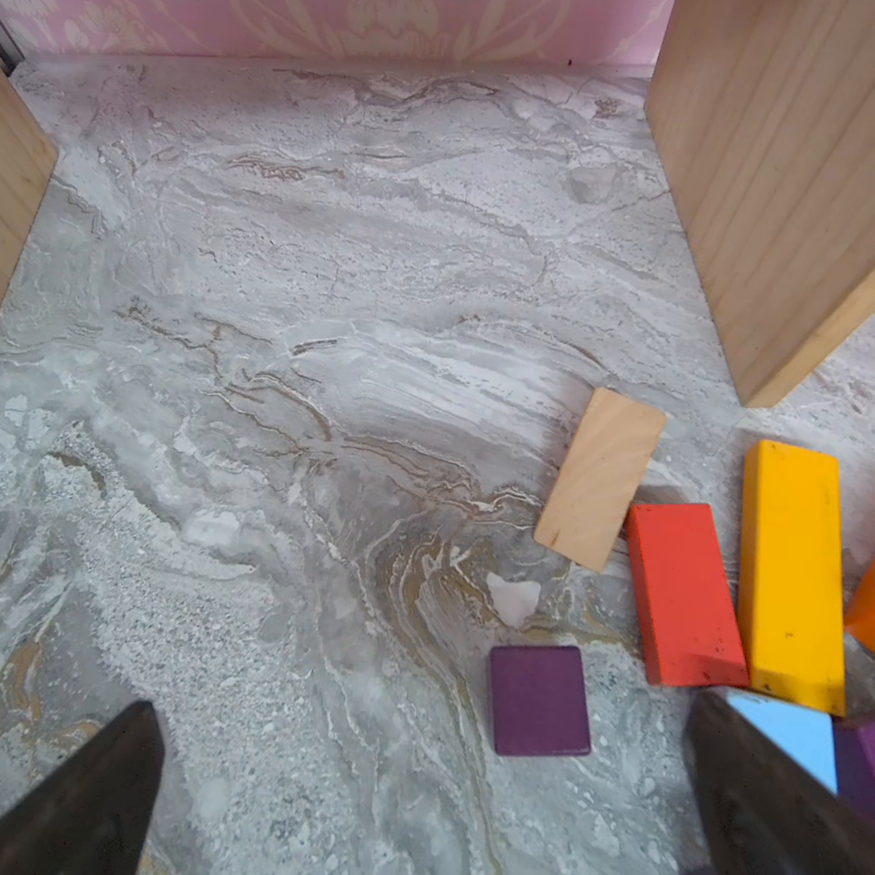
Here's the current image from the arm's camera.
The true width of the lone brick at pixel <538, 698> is 3 centimeters.
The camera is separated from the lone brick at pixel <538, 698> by 17 centimeters.
